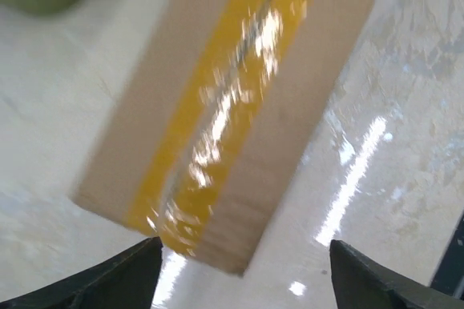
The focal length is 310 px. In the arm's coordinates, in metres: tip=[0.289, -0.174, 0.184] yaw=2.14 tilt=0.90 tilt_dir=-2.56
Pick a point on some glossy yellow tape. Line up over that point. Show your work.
Glossy yellow tape: pixel (218, 144)
Going straight down, the gripper lands at: (247, 241)
Offset right in the picture ~ -0.016 m
Offset up in the picture ~ 0.054 m
Picture right, in the arm's axes = (cos(yaw), sin(yaw)) = (cos(2.14), sin(2.14)) = (-0.539, 0.842)
Picture up, in the arm's axes = (-sin(yaw), cos(yaw)) = (-0.842, -0.539)
Move = offset right * picture right + offset up * picture up = -0.016 * (-0.539, 0.842) + 0.054 * (-0.842, -0.539) = (-0.037, -0.043) m
Target = tip + move = (0.289, -0.174) + (-0.037, -0.043) = (0.252, -0.217) m
Distance to move = sqrt((-0.037)**2 + (-0.043)**2) = 0.057 m
Already lined up (within 0.02 m)? 0.057 >= 0.02, so no
